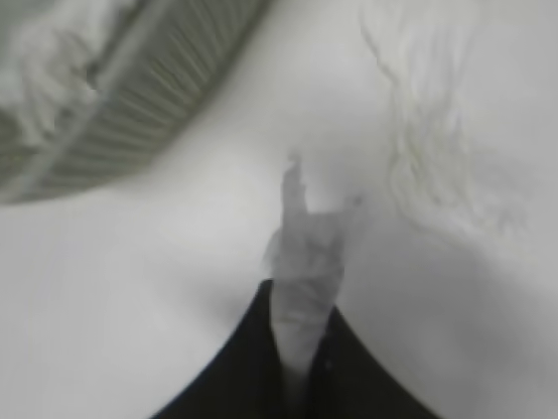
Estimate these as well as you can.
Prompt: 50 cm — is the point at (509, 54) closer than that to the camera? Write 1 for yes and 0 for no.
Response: 1

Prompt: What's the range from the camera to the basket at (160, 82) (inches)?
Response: 6.4 in

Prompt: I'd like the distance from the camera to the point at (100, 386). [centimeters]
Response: 21.6 cm

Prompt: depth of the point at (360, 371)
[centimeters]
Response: 8.1 cm

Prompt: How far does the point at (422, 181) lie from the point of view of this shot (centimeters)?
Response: 21.8 cm

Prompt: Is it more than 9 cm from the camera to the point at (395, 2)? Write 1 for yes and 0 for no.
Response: 1

